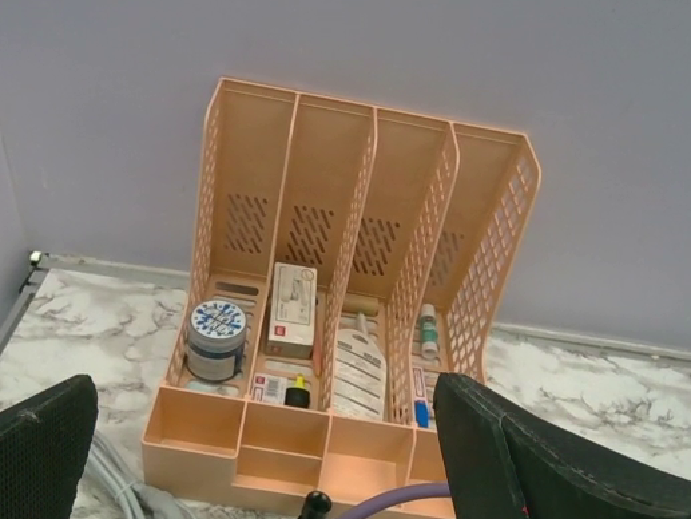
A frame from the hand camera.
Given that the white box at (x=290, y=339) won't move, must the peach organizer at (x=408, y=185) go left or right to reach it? left
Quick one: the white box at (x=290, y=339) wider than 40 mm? yep
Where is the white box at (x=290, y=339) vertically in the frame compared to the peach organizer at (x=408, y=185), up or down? down
